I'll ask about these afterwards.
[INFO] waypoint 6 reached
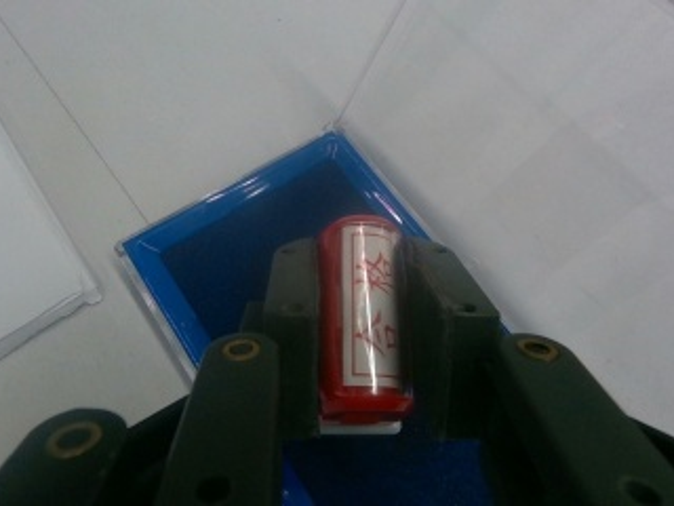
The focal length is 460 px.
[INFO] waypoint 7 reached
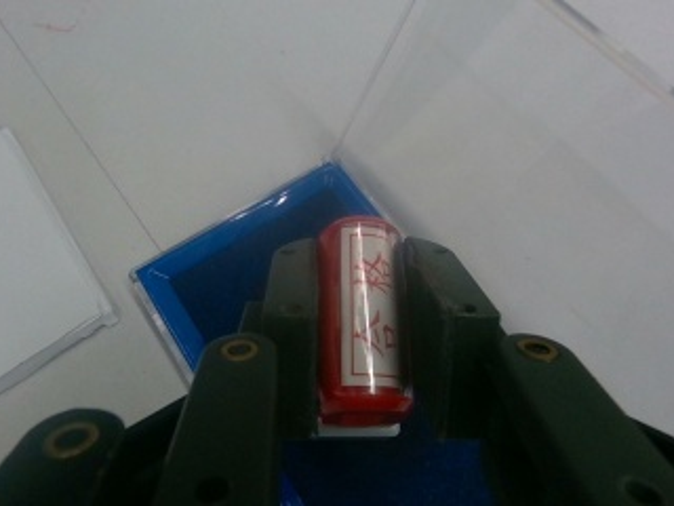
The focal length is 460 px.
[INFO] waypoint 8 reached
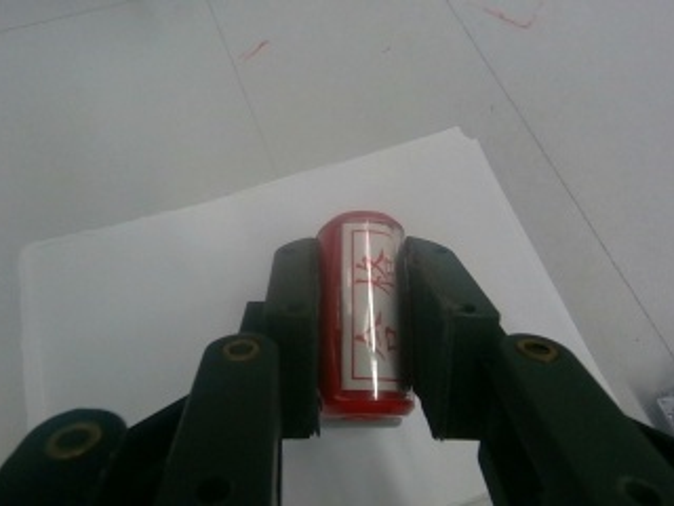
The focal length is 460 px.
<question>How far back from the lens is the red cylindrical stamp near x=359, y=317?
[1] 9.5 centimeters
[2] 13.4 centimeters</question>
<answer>1</answer>
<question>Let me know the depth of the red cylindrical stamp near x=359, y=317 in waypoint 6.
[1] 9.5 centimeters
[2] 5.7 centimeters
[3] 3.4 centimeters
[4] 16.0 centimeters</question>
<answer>1</answer>
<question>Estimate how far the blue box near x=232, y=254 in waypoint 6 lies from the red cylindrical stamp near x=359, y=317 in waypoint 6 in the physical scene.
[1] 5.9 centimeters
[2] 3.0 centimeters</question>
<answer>1</answer>
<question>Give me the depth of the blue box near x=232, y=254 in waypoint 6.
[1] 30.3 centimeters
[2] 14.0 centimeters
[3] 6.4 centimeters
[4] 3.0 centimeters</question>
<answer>2</answer>
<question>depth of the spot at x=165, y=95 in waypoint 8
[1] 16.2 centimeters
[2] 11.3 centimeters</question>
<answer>1</answer>
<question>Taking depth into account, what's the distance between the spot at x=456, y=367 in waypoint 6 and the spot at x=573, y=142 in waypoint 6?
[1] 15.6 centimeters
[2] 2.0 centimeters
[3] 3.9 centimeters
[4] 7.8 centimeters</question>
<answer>1</answer>
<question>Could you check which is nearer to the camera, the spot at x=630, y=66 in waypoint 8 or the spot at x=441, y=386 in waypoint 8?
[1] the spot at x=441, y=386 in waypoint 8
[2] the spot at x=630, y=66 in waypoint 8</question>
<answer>1</answer>
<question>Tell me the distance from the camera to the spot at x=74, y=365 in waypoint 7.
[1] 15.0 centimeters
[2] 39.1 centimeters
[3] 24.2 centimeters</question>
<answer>1</answer>
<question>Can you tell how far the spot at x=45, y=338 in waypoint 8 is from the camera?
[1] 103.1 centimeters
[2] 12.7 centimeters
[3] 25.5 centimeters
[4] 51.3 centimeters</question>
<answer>2</answer>
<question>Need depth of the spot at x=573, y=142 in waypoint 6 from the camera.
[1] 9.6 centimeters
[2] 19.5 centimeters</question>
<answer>2</answer>
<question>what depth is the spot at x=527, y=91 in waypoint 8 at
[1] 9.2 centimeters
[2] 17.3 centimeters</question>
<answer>2</answer>
